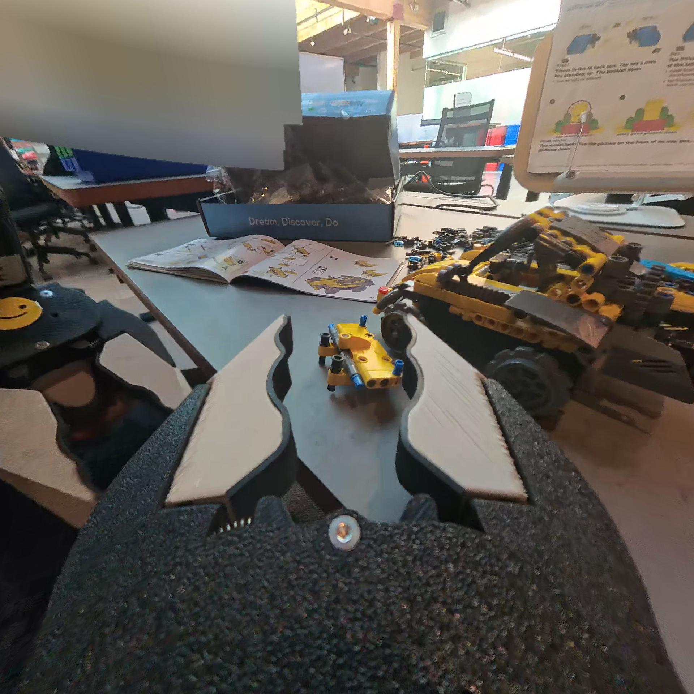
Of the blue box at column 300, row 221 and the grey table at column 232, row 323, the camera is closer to the grey table.
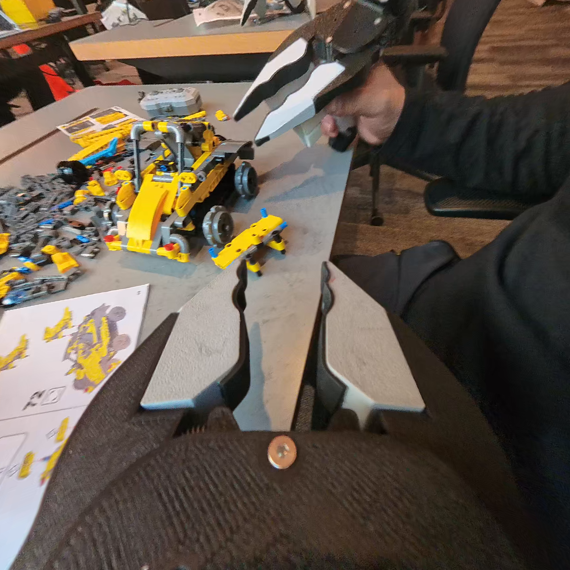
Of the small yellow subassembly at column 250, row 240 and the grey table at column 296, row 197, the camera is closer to the small yellow subassembly.
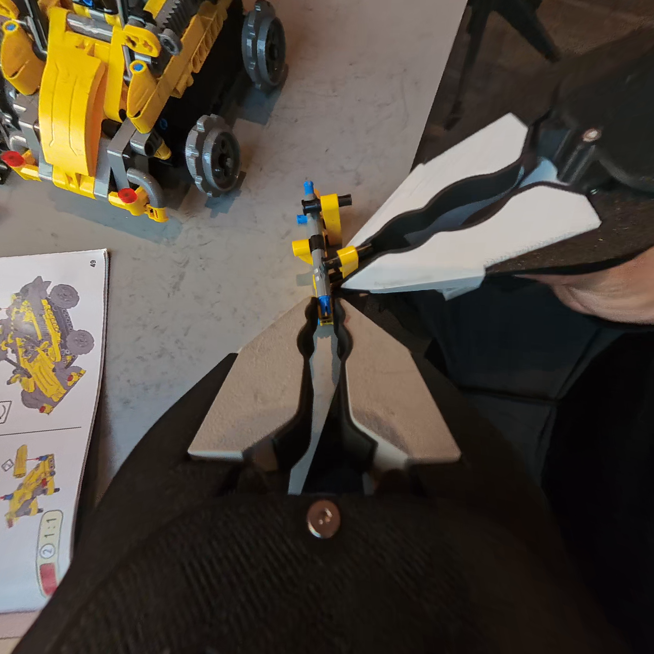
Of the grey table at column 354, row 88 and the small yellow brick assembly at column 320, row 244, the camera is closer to the small yellow brick assembly.
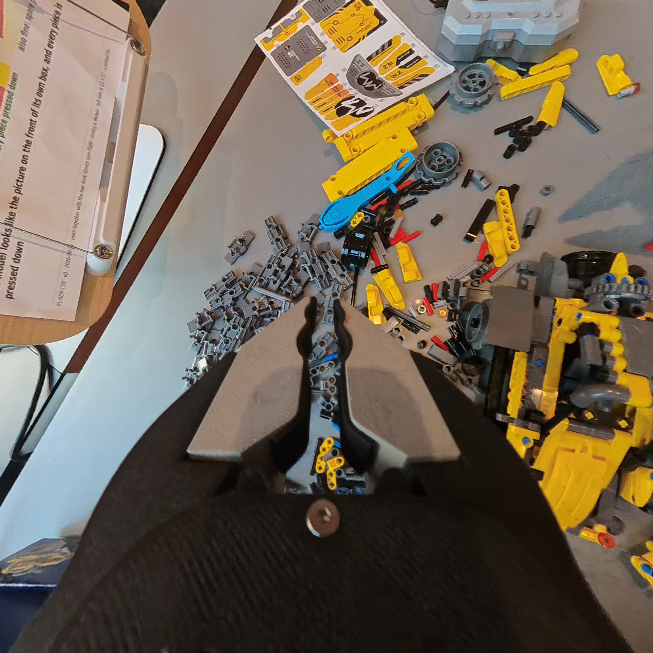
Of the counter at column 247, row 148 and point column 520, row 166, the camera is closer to point column 520, row 166.
